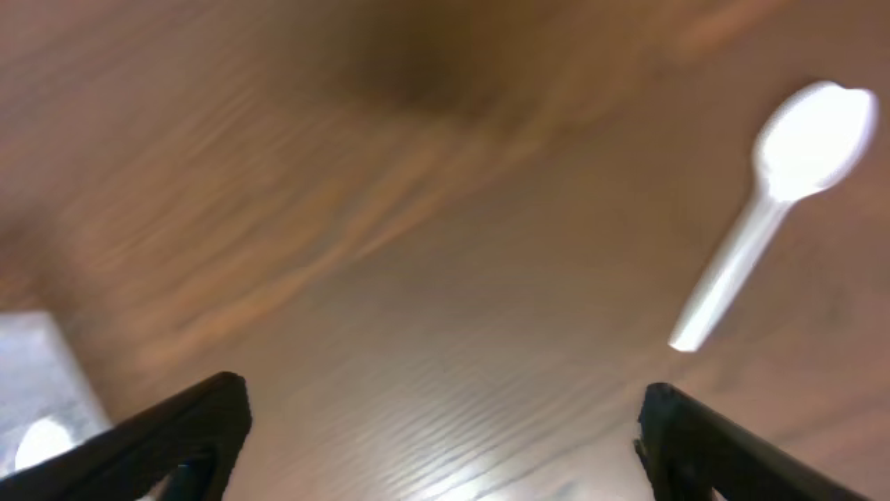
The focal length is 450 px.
Query: How much do the fingers need to go left or right to get in line with the white spoon (millimetres)? No need to be exact.
Result: 217 mm right
Query: How big is the sideways gap from the hand to the white handle, and which way (millimetres)? No need to be exact.
Result: 163 mm right
Query: camera view, up or down, to get the fingers pointed at the white spoon
Result: Up
Query: What's the forward offset of the white handle from the fingertips along the tool axis (millimetres)? No need to be exact.
Result: 160 mm
